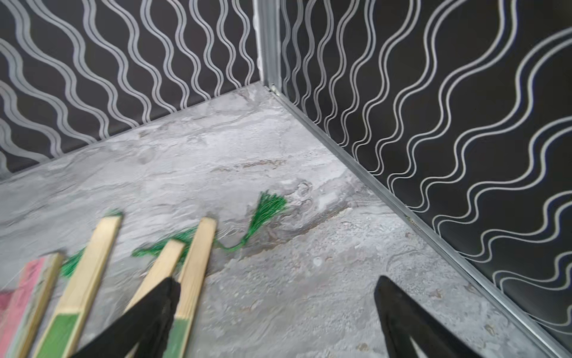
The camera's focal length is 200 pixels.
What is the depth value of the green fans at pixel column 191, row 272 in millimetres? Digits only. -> 233
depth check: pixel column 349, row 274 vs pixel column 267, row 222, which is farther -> pixel column 267, row 222
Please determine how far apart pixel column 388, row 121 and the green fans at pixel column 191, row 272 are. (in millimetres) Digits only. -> 303
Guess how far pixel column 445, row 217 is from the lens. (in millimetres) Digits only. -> 248
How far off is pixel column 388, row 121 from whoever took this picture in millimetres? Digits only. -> 266
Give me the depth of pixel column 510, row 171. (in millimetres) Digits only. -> 179
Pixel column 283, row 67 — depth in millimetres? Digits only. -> 428
